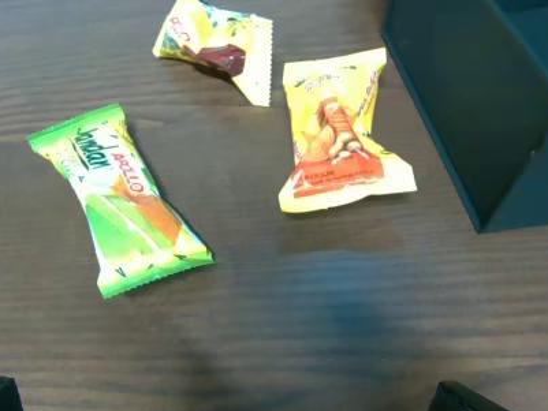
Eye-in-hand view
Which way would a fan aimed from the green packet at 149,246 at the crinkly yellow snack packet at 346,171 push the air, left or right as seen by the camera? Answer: right
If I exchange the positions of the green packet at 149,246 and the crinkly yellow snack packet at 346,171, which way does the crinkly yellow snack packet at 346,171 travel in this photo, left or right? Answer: left
